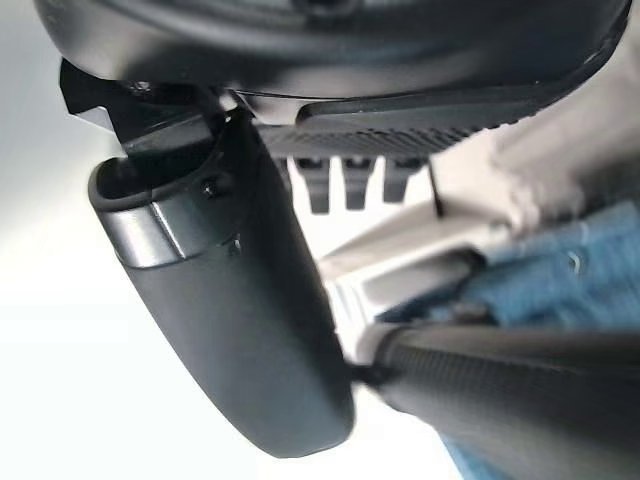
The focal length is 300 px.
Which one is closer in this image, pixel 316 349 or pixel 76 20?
pixel 76 20

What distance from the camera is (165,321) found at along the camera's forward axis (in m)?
0.079

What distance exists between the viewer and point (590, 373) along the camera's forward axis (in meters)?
0.119

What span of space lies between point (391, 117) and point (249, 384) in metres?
0.086

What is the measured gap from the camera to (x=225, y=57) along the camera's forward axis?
49 millimetres

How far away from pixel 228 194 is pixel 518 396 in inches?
5.63

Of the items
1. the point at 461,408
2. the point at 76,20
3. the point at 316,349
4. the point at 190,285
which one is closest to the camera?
the point at 76,20

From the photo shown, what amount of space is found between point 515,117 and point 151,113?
7.4cm

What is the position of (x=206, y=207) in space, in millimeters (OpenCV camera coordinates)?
(-25, -9, 66)

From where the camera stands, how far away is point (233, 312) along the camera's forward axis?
79 mm

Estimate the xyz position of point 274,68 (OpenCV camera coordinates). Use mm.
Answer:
(-8, -30, 51)

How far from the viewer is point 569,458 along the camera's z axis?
0.111 m

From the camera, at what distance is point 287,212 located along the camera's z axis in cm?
8.2

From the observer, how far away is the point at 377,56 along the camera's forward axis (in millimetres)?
48

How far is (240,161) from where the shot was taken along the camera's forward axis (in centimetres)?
6.9

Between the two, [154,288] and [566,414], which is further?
[566,414]

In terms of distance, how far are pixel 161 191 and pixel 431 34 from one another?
0.056 meters

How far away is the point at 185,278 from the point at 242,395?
0.049 meters

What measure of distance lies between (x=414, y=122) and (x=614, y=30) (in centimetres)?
3.4

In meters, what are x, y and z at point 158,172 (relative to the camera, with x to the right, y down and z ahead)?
(-0.035, -0.017, 0.067)

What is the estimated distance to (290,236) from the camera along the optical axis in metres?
0.084

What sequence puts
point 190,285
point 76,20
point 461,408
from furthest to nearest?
point 461,408
point 190,285
point 76,20

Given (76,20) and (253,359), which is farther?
(253,359)
